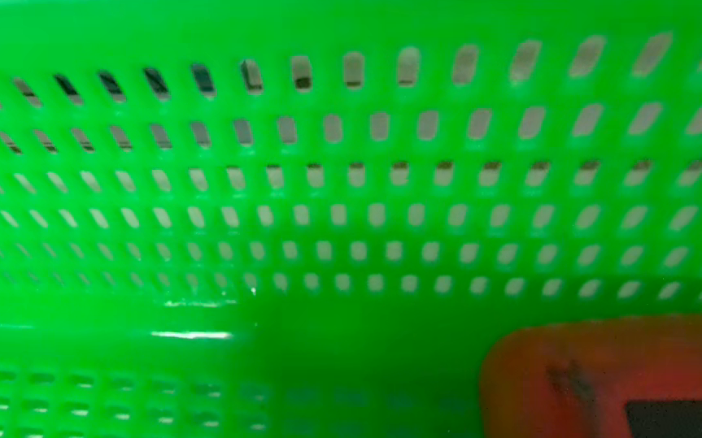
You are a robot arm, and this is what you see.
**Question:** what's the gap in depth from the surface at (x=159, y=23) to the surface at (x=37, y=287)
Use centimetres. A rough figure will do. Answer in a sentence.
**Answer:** The surface at (x=37, y=287) is more remote from the camera than the surface at (x=159, y=23) by 5 cm.

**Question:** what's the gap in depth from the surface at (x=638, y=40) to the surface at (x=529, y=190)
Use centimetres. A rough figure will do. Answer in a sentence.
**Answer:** The surface at (x=529, y=190) is more remote from the camera than the surface at (x=638, y=40) by 2 cm.

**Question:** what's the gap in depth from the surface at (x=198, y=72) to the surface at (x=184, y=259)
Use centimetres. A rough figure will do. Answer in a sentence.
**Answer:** The surface at (x=184, y=259) is more remote from the camera than the surface at (x=198, y=72) by 3 cm.

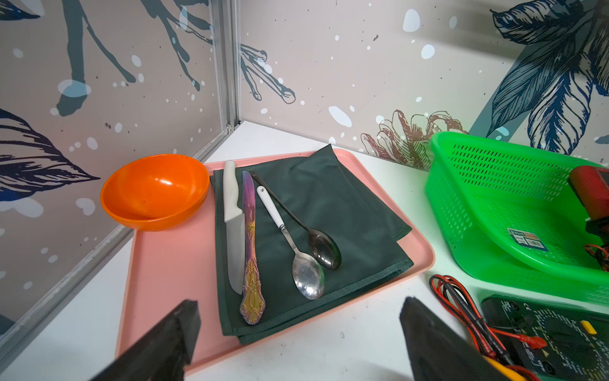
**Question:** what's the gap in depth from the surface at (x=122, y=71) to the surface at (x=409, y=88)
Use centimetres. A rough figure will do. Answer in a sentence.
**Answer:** The surface at (x=409, y=88) is more remote from the camera than the surface at (x=122, y=71) by 17 cm.

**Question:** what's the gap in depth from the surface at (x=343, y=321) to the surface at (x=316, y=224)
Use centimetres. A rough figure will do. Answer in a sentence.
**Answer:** The surface at (x=316, y=224) is more remote from the camera than the surface at (x=343, y=321) by 8 cm.

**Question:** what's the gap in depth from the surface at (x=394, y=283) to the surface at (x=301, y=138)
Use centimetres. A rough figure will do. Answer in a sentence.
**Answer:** The surface at (x=301, y=138) is more remote from the camera than the surface at (x=394, y=283) by 22 cm.

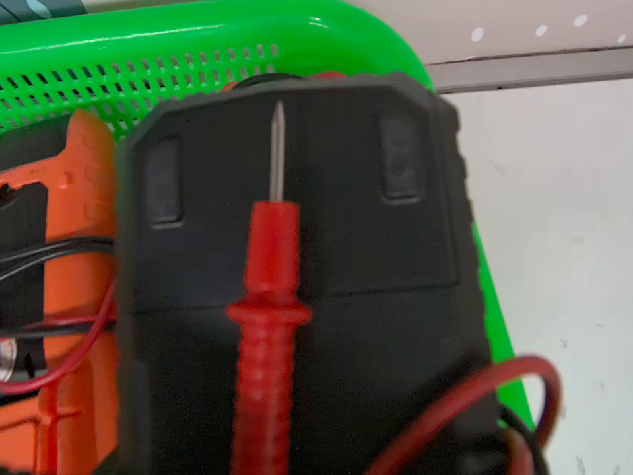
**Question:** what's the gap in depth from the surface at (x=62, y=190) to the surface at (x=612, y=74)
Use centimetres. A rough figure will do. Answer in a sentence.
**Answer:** The surface at (x=612, y=74) is more remote from the camera than the surface at (x=62, y=190) by 15 cm.

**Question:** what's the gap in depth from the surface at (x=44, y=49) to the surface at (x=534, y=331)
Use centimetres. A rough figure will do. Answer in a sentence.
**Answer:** The surface at (x=534, y=331) is more remote from the camera than the surface at (x=44, y=49) by 6 cm.

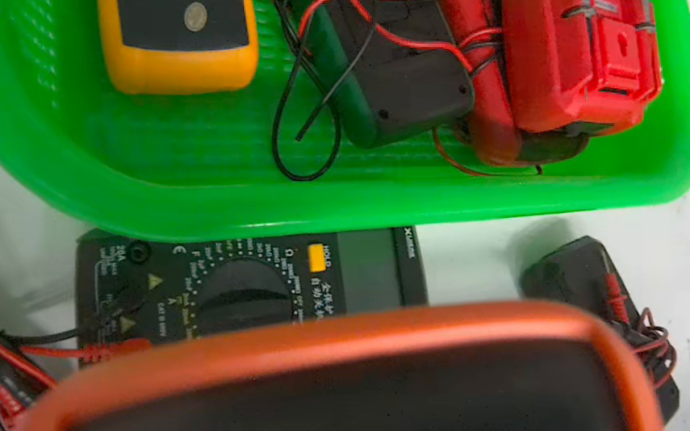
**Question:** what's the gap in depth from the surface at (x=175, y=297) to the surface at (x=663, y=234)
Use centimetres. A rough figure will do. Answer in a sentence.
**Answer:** The surface at (x=663, y=234) is more remote from the camera than the surface at (x=175, y=297) by 21 cm.

